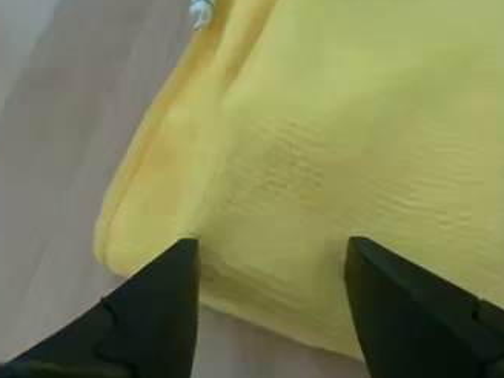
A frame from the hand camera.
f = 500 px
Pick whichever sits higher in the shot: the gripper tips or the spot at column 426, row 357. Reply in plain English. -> The gripper tips are higher in the shot.
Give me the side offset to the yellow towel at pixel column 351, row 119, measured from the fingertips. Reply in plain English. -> That's 19 millimeters to the right.
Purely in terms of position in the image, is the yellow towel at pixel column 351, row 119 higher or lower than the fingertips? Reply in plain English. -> The yellow towel at pixel column 351, row 119 is higher in the image.
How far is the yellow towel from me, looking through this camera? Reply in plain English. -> Approximately 119 millimeters.
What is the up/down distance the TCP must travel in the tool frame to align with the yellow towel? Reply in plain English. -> Around 28 millimeters up, I think.
